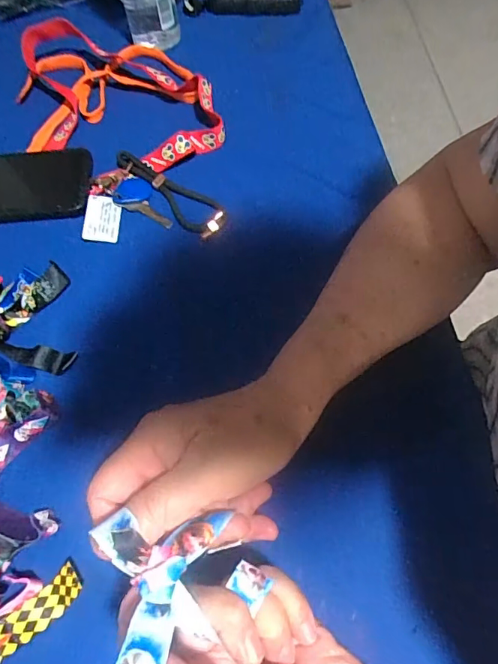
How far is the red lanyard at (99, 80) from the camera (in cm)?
47.3
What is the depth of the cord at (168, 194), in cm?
42.7
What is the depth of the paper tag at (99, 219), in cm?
42.2
